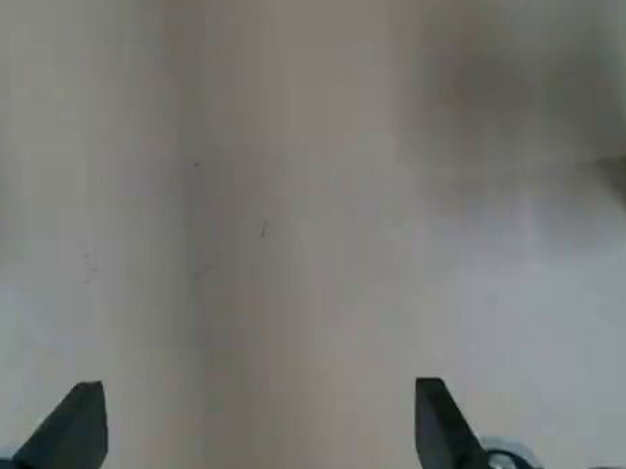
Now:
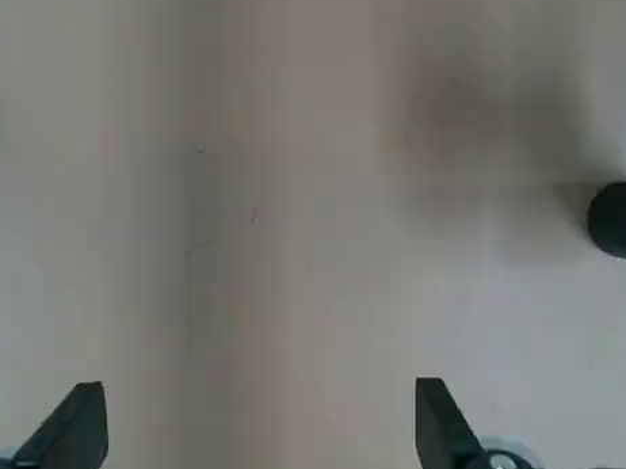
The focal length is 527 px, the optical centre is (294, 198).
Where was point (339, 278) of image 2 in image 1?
[363, 287]
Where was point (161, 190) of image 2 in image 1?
[159, 210]
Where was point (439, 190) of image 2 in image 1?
[467, 180]
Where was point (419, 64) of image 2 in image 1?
[434, 40]
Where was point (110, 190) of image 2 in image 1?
[102, 215]
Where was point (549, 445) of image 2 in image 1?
[604, 443]
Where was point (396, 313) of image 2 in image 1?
[428, 319]
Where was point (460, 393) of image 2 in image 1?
[503, 398]
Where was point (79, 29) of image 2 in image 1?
[46, 38]
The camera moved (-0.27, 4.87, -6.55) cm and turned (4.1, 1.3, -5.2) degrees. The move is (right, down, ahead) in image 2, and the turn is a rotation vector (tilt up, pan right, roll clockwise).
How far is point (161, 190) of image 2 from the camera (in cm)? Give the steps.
In image 1: (159, 210)
Lens distortion: small
Corrected for the turn = (159, 210) rotated by (-4.1, -1.3, 5.2) degrees = (143, 235)
Shift in y = 235 − 190 = 45 px
Pixels from centre = 235 − 198 = 37 px
Depth = (focal length × move down − pixels from centre × move ahead) / shift = (527 × 4.87 − 37 × (-6.55)) / 45 = (2566.49 − (-242.35)) / 45 = 2808.84 / 45 = 62.4 cm
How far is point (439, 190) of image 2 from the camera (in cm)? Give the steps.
In image 1: (467, 180)
Lens distortion: small
Corrected for the turn = (467, 180) rotated by (-4.1, -1.3, 5.2) degrees = (453, 233)
Shift in y = 233 − 190 = 43 px
Pixels from centre = 233 − 198 = 35 px
Depth = (focal length × move down − pixels from centre × move ahead) / shift = (527 × 4.87 − 35 × (-6.55)) / 43 = (2566.49 − (-229.25)) / 43 = 2795.74 / 43 = 65.0 cm
